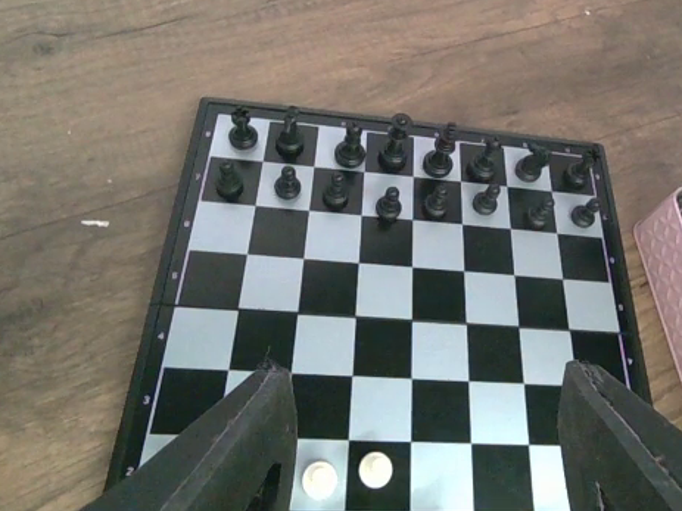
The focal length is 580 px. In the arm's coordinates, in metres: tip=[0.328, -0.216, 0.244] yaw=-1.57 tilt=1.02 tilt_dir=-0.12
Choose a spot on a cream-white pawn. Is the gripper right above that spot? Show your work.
Cream-white pawn: at (320, 477)
Spot straight below the gripper: (341, 504)
Gap right in the image ≈ -0.011 m
Gap up in the image ≈ 0.011 m
Image right, in the arm's axes = (cos(yaw), sin(yaw)) = (cos(-1.57), sin(-1.57)) = (0.001, -1.000)
Image up, in the arm's axes = (-sin(yaw), cos(yaw)) = (1.000, 0.001)
Move = gap right × image right + gap up × image up = -0.011 × (0.001, -1.000) + 0.011 × (1.000, 0.001) = (0.011, 0.011) m
Goal = tip + move = (0.328, -0.216) + (0.011, 0.011) = (0.339, -0.205) m
Distance to move = √(0.011² + 0.011²) = 0.016 m
Lined up (within 0.02 m)? 0.016 < 0.02, so yes
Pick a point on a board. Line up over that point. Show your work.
Board: at (424, 335)
Spot straight below the gripper: (341, 504)
Gap right in the image ≈ 0.040 m
Gap up in the image ≈ 0.085 m
Image right, in the arm's axes = (cos(yaw), sin(yaw)) = (cos(-1.57), sin(-1.57)) = (0.001, -1.000)
Image up, in the arm's axes = (-sin(yaw), cos(yaw)) = (1.000, 0.001)
Move = gap right × image right + gap up × image up = 0.040 × (0.001, -1.000) + 0.085 × (1.000, 0.001) = (0.085, -0.040) m
Goal = tip + move = (0.328, -0.216) + (0.085, -0.040) = (0.413, -0.256) m
Distance to move = √(0.085² + (-0.040)²) = 0.094 m
Lined up to begin with (within 0.02 m)? 0.094 ≥ 0.02, so no
